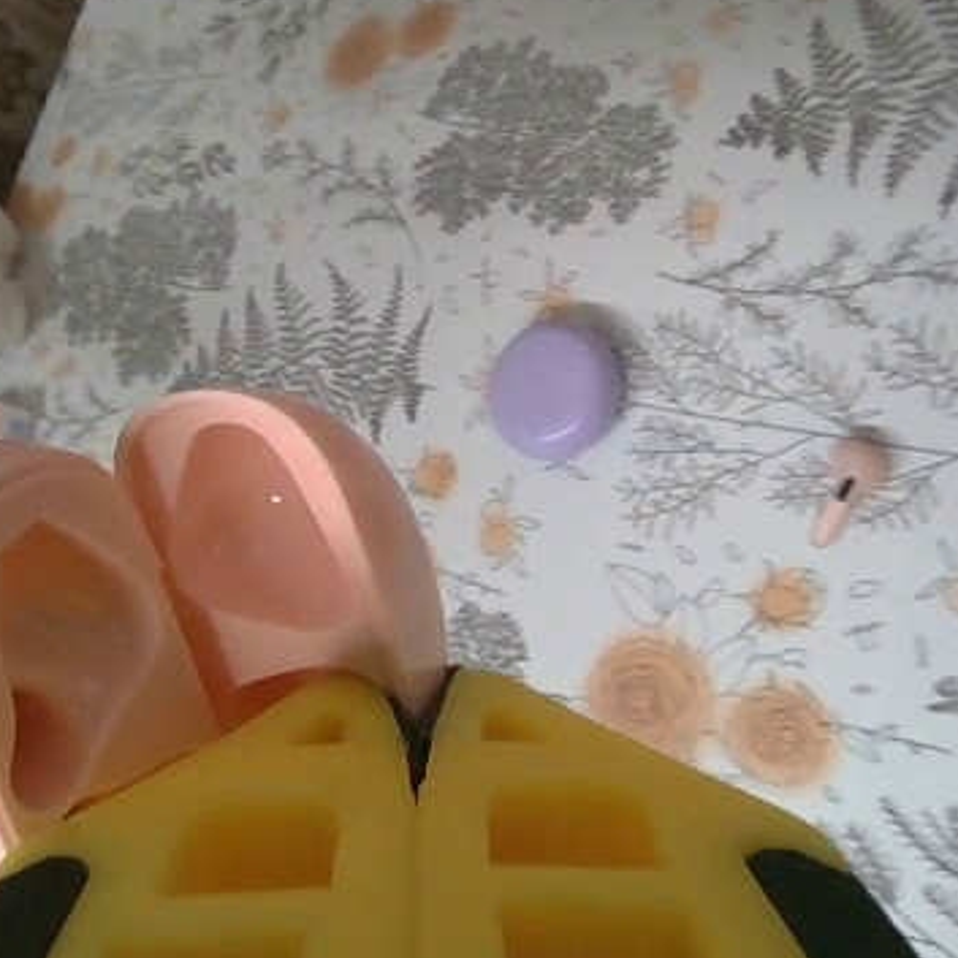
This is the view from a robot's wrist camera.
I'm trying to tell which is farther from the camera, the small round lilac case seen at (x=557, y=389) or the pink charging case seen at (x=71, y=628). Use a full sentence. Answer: Of the small round lilac case seen at (x=557, y=389) and the pink charging case seen at (x=71, y=628), the one with the larger depth is the small round lilac case.
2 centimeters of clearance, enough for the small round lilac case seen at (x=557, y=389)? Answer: no
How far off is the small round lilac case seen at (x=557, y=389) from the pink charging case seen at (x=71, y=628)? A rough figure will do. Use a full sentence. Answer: Taking depth into account, the pink charging case seen at (x=71, y=628) and the small round lilac case seen at (x=557, y=389) are 29 centimeters apart.
